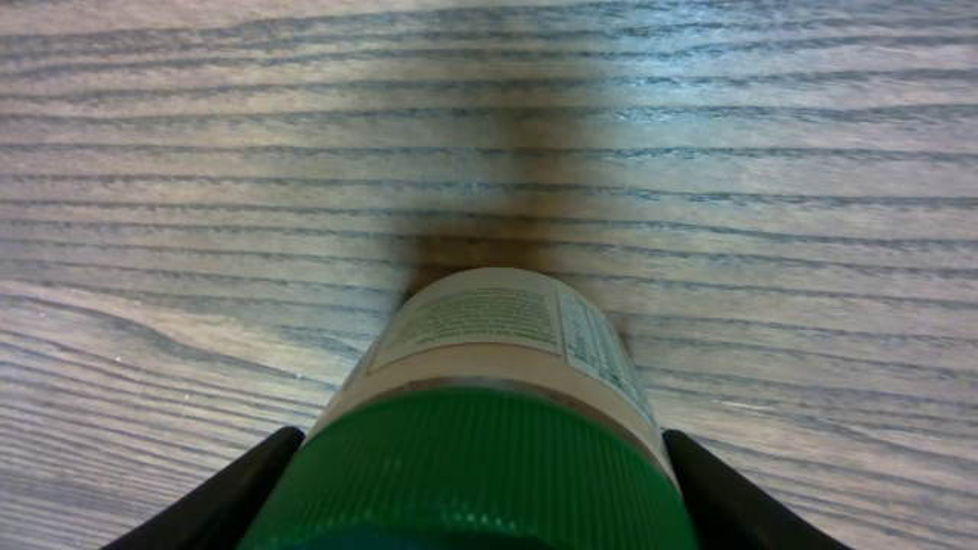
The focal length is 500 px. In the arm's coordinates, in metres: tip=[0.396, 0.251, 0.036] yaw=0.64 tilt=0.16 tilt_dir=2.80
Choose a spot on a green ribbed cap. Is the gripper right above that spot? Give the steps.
Green ribbed cap: pixel (450, 460)
Going straight down, the gripper lands at: (499, 356)
Offset right in the picture ~ -0.001 m
Offset up in the picture ~ 0.023 m, ignoring height (the point only appears below the landing spot because of the viewpoint)
Picture right, in the arm's axes = (cos(yaw), sin(yaw)) = (cos(0.64), sin(0.64)) = (0.802, 0.597)
Picture up, in the arm's axes = (-sin(yaw), cos(yaw)) = (-0.597, 0.802)
Move = offset right * picture right + offset up * picture up = -0.001 * (0.802, 0.597) + 0.023 * (-0.597, 0.802) = (-0.015, 0.018) m
New position = tip + move = (0.396, 0.251) + (-0.015, 0.018) = (0.381, 0.269) m
Length of the move = sqrt((-0.015)**2 + 0.018**2) = 0.023 m
Lined up (within 0.02 m)? 0.023 >= 0.02, so no
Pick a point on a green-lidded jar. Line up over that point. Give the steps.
Green-lidded jar: pixel (483, 445)
Going straight down, the gripper lands at: (499, 356)
Offset right in the picture ~ 0.002 m
Offset up in the picture ~ 0.023 m, ignoring height (the point only appears below the landing spot because of the viewpoint)
Picture right, in the arm's axes = (cos(yaw), sin(yaw)) = (cos(0.64), sin(0.64)) = (0.802, 0.597)
Picture up, in the arm's axes = (-sin(yaw), cos(yaw)) = (-0.597, 0.802)
Move = offset right * picture right + offset up * picture up = 0.002 * (0.802, 0.597) + 0.023 * (-0.597, 0.802) = (-0.012, 0.020) m
New position = tip + move = (0.396, 0.251) + (-0.012, 0.020) = (0.384, 0.271) m
Length of the move = sqrt((-0.012)**2 + 0.020**2) = 0.023 m
Lined up before the move (within 0.02 m)? 0.023 >= 0.02, so no
